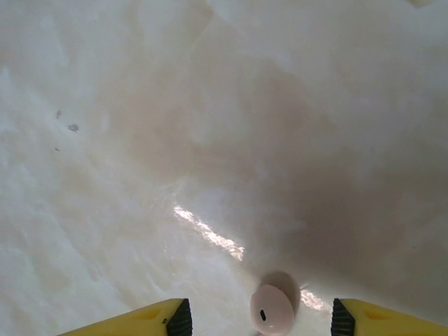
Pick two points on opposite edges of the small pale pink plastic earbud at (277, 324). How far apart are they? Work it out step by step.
Physical span ≈ 1.4 cm
Opposite edges: (253, 321), (291, 327)
Span in pixels = √((291 − 253)² + (327 − 321)²) = 38 px
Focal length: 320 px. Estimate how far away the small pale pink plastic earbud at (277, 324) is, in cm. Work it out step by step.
Depth = focal length × physical span ÷ span in pixels = 320 × 1.4 ÷ 38 = 11.8 cm
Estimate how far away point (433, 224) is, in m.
0.097
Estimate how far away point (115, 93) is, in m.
0.125
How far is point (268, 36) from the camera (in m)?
0.103
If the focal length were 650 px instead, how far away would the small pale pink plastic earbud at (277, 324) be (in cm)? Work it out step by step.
Depth = focal length × physical span ÷ span in pixels = 650 × 1.4 ÷ 38 = 23.9 cm
